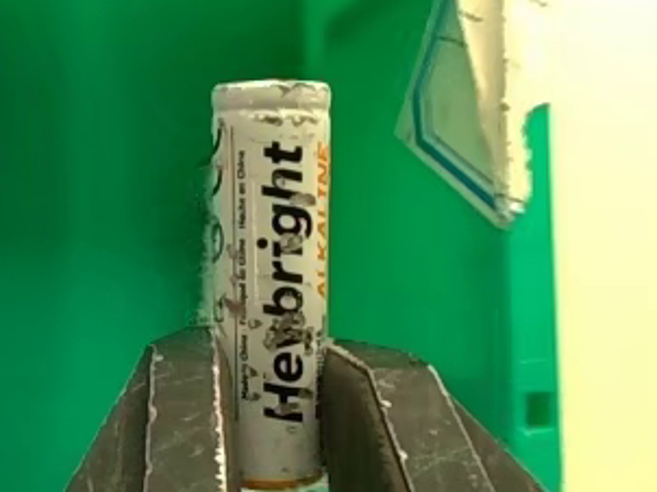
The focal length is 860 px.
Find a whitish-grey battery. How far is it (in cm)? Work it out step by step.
Location: (270, 164)
Opposite edges: (263, 488), (269, 81)
Size in the image = sqrt((269 - 263)^2 + (488 - 81)^2) = 407 px
Actual size: about 4.7 cm
Depth = focal length * actual size / size in the image = 860 * 4.7 / 407 = 9.9 cm
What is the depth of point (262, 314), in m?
0.100
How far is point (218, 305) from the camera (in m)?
0.103
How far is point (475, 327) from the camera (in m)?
0.177
